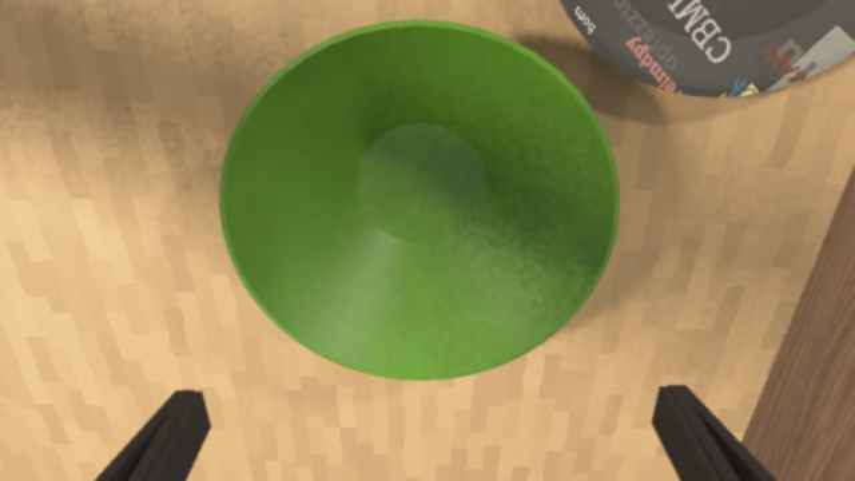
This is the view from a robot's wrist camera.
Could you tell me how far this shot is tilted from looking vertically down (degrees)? roughly 28 degrees
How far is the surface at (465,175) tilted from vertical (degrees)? roughly 90 degrees
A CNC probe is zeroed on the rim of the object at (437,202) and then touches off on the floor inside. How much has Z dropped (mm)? roughly 44 millimeters
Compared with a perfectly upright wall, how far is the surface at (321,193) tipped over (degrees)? roughly 48 degrees
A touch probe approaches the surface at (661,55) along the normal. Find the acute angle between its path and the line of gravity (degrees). roughly 28 degrees
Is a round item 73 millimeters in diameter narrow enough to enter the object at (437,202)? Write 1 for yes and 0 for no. 1
